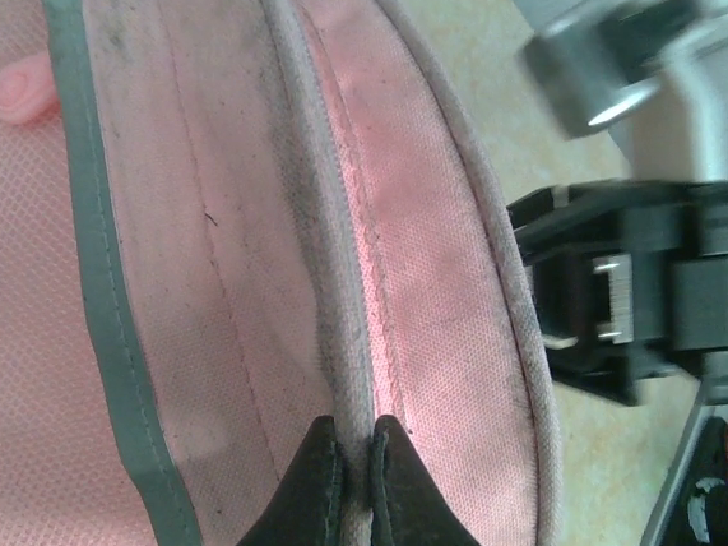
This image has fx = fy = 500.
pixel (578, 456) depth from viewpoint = 16.6in
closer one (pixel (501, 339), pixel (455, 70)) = pixel (501, 339)
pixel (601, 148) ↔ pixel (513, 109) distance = 5.2in
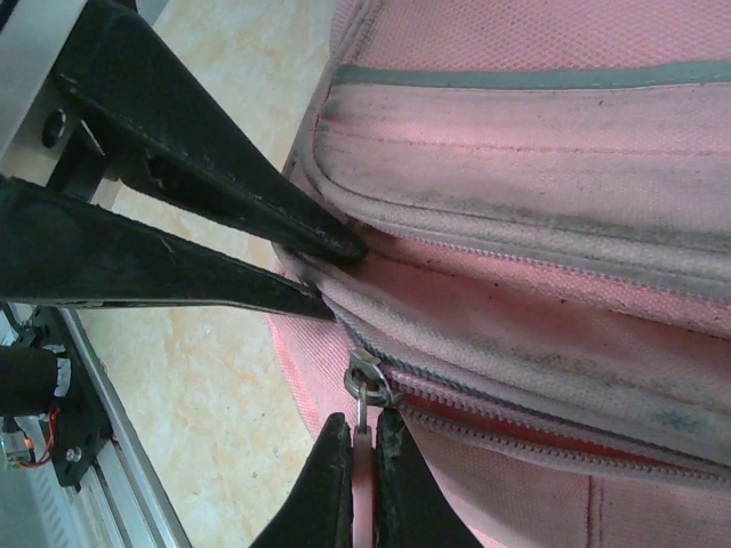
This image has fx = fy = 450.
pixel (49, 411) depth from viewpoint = 15.8in
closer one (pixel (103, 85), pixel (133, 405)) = pixel (103, 85)
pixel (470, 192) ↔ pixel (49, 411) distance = 17.2in
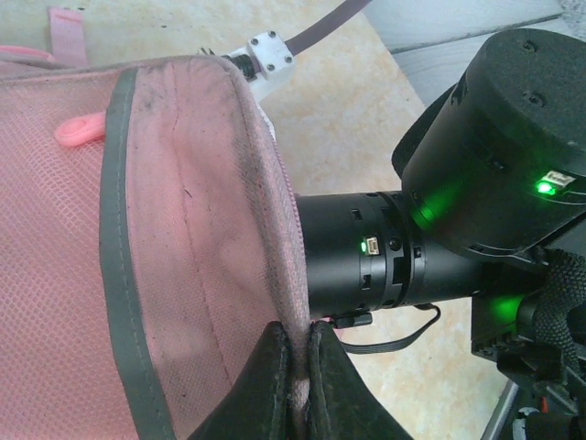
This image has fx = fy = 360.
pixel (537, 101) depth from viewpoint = 4.1in
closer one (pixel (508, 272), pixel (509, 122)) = pixel (509, 122)
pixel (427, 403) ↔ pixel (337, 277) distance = 13.4in
